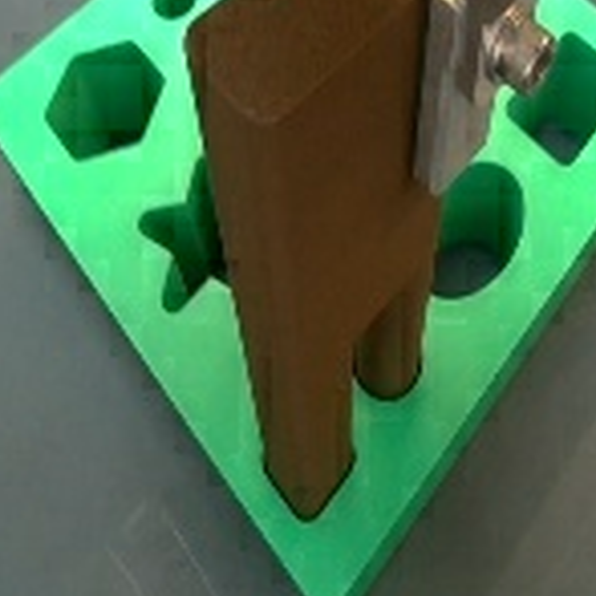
The range from the camera to the spot at (x=391, y=83) is 12.7 cm.
Looking through the camera, the spot at (x=342, y=435) is about 20.0 cm away.
The spot at (x=561, y=476) sits 26.2 cm from the camera.
Measured from the camera, the farther of the spot at (x=54, y=456) and the spot at (x=200, y=326) is the spot at (x=54, y=456).
The image puts the spot at (x=204, y=484) at a depth of 27.6 cm.
The depth of the spot at (x=338, y=310) is 15.9 cm.
Measured point to point, the spot at (x=391, y=83) and the spot at (x=54, y=456) are 21.7 cm apart.
